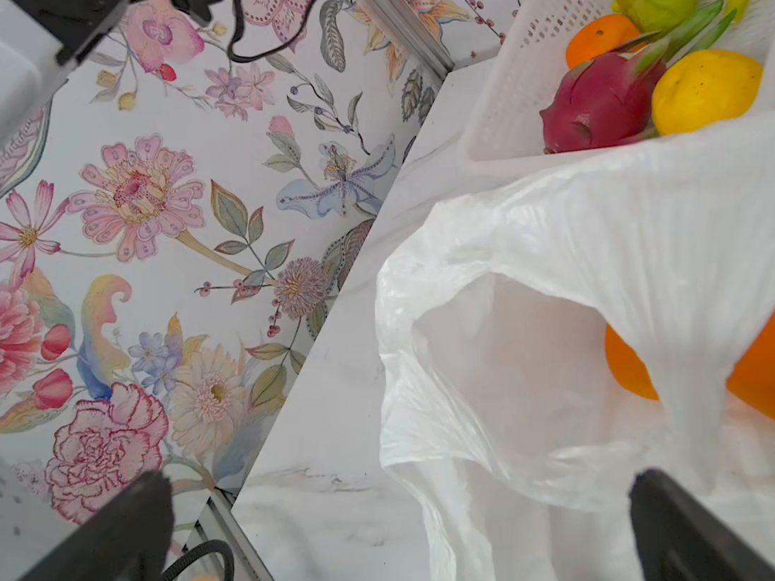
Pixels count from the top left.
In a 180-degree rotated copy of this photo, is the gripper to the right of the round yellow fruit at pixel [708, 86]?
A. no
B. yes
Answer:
B.
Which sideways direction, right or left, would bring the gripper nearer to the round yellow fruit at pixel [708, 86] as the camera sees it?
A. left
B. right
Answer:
B.
